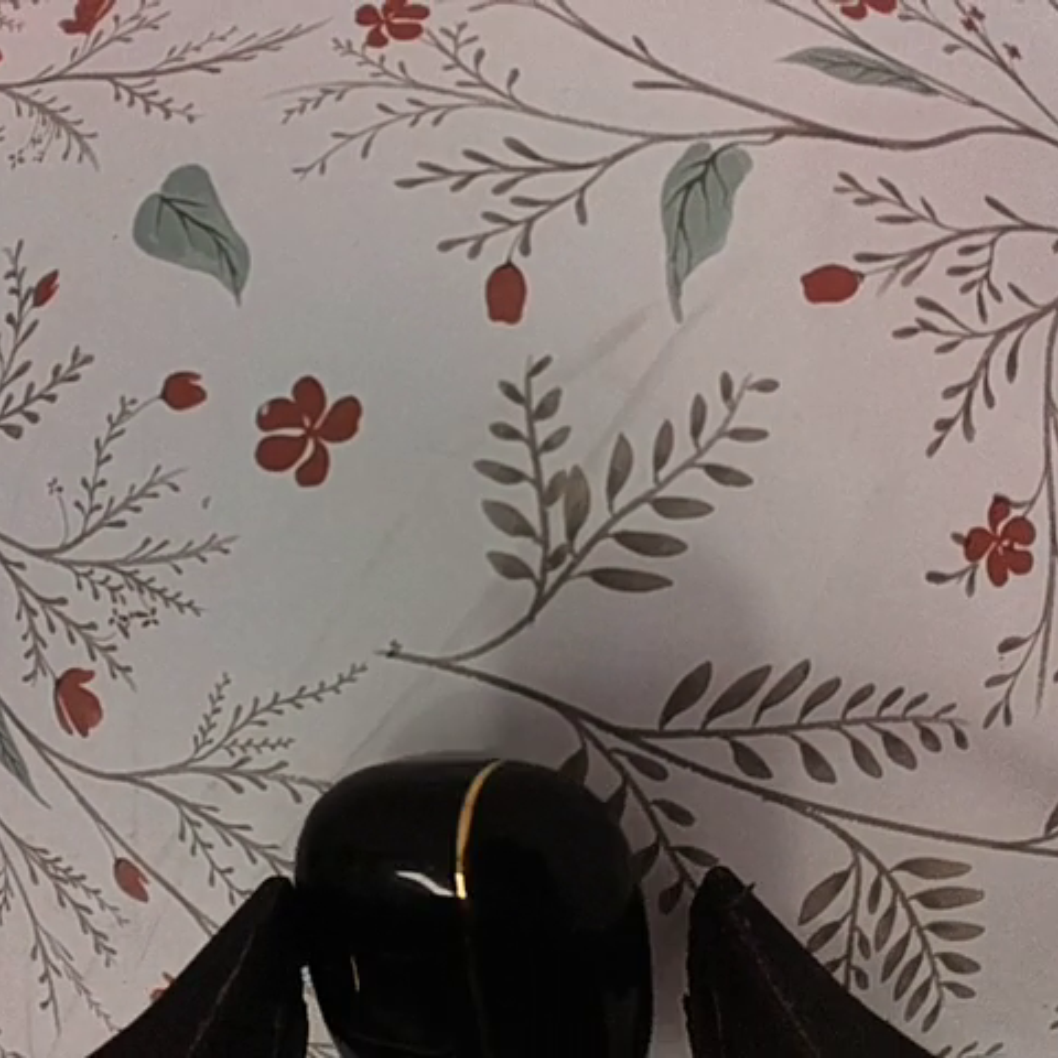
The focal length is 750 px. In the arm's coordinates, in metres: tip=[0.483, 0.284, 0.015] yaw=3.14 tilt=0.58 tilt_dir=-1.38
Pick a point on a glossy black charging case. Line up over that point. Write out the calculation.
Glossy black charging case: pixel (466, 893)
Spot straight below the gripper: (495, 908)
Error right in the picture: about -0.001 m
Error up in the picture: about 0.010 m
Picture right, in the arm's axes = (cos(yaw), sin(yaw)) = (cos(3.14), sin(3.14)) = (-1.000, 0.002)
Picture up, in the arm's axes = (-sin(yaw), cos(yaw)) = (-0.002, -1.000)
Move = error right * picture right + error up * picture up = -0.001 * (-1.000, 0.002) + 0.010 * (-0.002, -1.000) = (0.001, -0.010) m
New position = tip + move = (0.483, 0.284) + (0.001, -0.010) = (0.484, 0.274) m
Length of the move = sqrt(0.001^2 + (-0.010)^2) = 0.010 m
Lined up before moving (within 0.02 m)? 0.010 < 0.02, so yes
